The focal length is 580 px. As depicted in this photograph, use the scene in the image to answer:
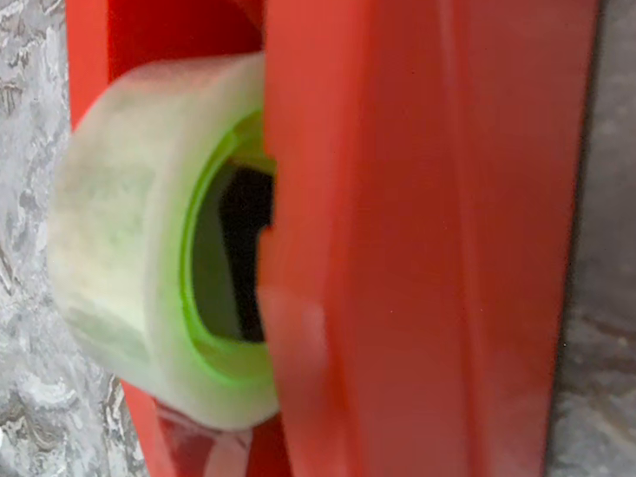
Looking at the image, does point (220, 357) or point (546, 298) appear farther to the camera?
point (546, 298)

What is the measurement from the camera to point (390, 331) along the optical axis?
0.076 metres

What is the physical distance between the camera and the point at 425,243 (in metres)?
0.078

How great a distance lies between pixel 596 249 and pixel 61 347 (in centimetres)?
19.5

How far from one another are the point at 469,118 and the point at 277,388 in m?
0.040

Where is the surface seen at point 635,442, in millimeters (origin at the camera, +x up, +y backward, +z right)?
(-33, -116, 51)

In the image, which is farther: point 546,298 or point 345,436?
point 546,298

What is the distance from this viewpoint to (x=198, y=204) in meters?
0.069

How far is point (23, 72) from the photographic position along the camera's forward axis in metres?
0.224

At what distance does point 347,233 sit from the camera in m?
0.067

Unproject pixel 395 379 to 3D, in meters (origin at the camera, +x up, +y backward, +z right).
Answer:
(-0.017, -0.078, 0.009)

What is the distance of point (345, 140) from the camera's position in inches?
2.59

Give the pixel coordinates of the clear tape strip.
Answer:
(226, 474)

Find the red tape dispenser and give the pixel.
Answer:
(439, 197)

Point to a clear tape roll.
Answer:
(131, 249)

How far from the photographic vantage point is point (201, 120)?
67 mm

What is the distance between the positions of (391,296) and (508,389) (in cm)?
3.6

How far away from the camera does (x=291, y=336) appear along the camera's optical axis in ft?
0.235

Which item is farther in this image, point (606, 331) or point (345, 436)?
point (606, 331)

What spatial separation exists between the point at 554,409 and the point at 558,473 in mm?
11
